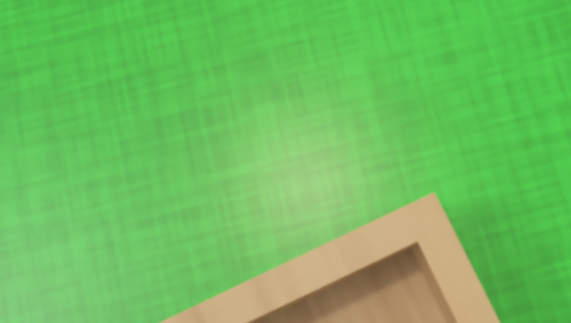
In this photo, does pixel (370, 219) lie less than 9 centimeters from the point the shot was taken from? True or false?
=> False
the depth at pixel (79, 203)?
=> About 17.9 centimeters
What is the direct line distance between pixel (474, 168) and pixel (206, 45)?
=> About 8.4 centimeters
